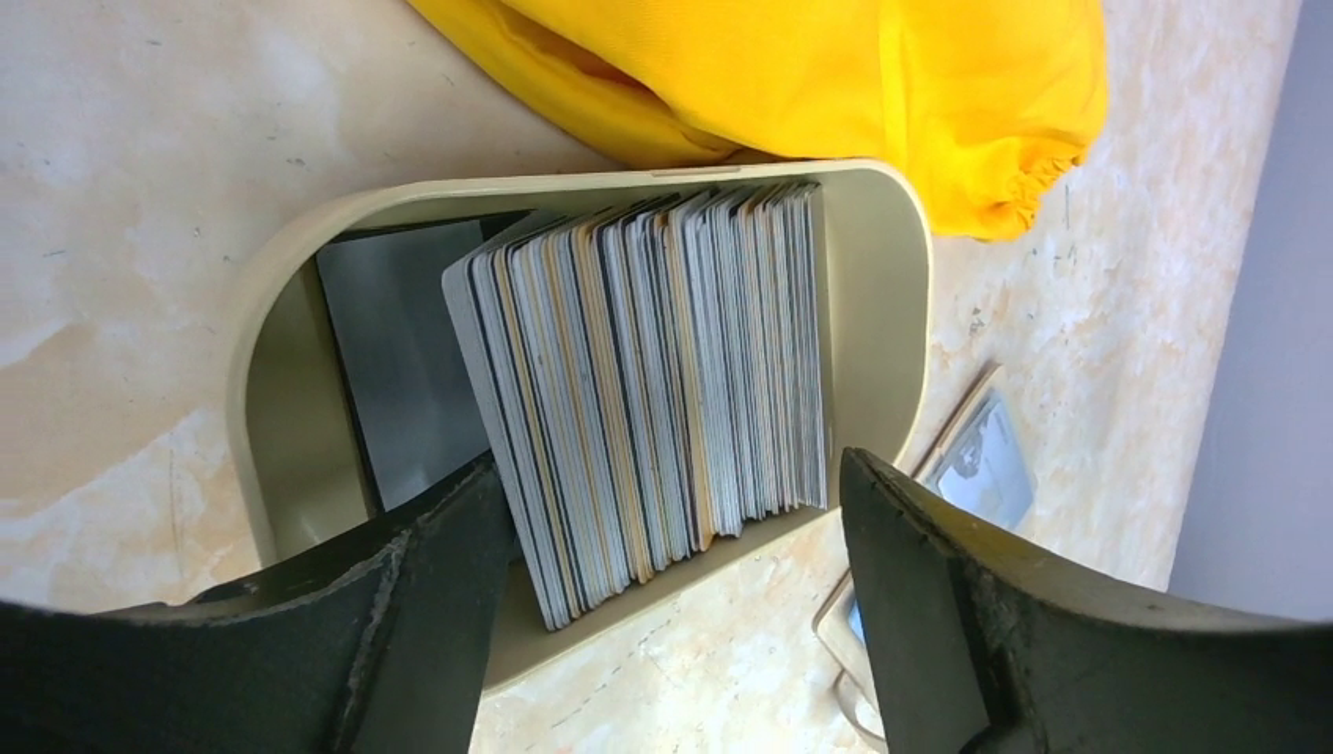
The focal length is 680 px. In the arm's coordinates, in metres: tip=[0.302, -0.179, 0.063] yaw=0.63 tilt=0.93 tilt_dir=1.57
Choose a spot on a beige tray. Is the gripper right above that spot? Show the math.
Beige tray: at (290, 428)
Going straight down, the gripper lands at: (648, 454)
Offset right in the image ≈ -0.068 m
Offset up in the image ≈ 0.011 m
Image right, in the arm's axes = (cos(yaw), sin(yaw)) = (cos(0.63), sin(0.63)) = (0.808, 0.589)
Image up, in the arm's axes = (-sin(yaw), cos(yaw)) = (-0.589, 0.808)
Move = offset right * image right + offset up * image up = -0.068 * (0.808, 0.589) + 0.011 * (-0.589, 0.808) = (-0.061, -0.031) m
Goal = tip + move = (0.302, -0.179) + (-0.061, -0.031) = (0.241, -0.210) m
Distance to move = sqrt((-0.061)^2 + (-0.031)^2) = 0.068 m
Lined up (within 0.02 m)? 0.068 >= 0.02, so no
